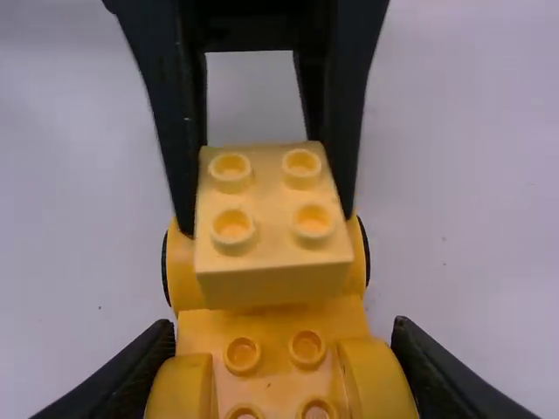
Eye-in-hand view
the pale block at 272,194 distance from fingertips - 1.6 in
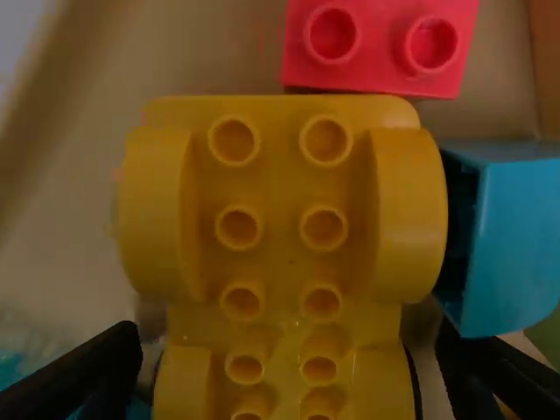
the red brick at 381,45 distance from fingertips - 2.9 in
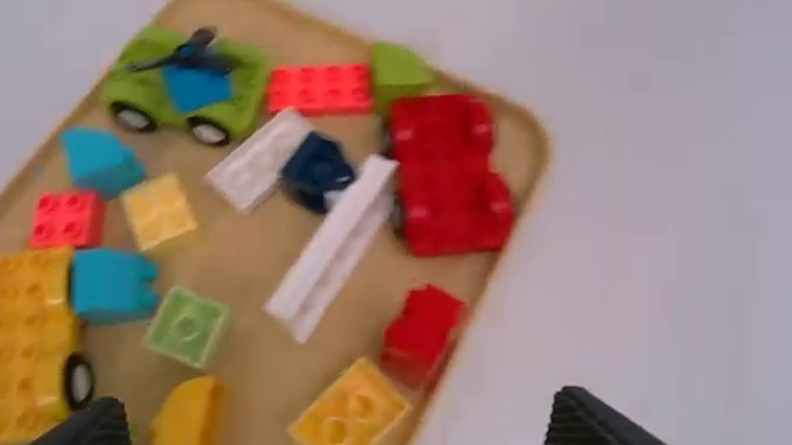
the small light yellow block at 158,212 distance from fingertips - 9.6 in
